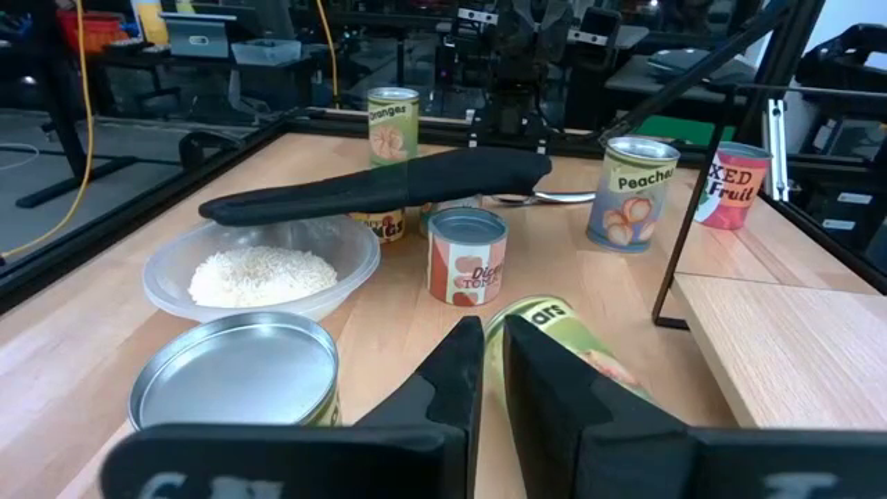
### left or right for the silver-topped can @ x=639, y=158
right

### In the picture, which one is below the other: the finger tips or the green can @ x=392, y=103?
the finger tips

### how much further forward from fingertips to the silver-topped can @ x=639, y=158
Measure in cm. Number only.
31.4

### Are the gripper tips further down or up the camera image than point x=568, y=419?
up

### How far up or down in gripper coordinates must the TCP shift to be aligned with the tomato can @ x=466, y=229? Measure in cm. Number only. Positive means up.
-4.5

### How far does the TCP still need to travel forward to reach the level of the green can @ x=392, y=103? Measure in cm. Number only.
41.1

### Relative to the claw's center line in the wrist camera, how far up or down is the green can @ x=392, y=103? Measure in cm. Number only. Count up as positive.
4.4

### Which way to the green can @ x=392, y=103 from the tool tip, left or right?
left

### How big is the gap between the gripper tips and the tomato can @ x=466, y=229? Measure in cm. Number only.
24.2

